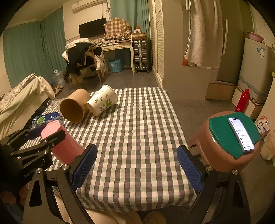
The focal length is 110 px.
[INFO] the pink cup seen at (x=66, y=148) distance from lens: 6.3 inches
[INFO] the stool seen at (x=223, y=146) z-depth: 9.3 inches
[INFO] the cloth seen at (x=137, y=129) to point (x=190, y=95) straight line: 46.9 inches
[INFO] distance from camera to the cloth seen at (x=137, y=129): 10.2 inches
[INFO] the stool seen at (x=223, y=146) to the pink cup seen at (x=66, y=148) straight line: 16.0 inches
[INFO] point (x=147, y=199) to point (x=205, y=144) dist: 11.2 inches
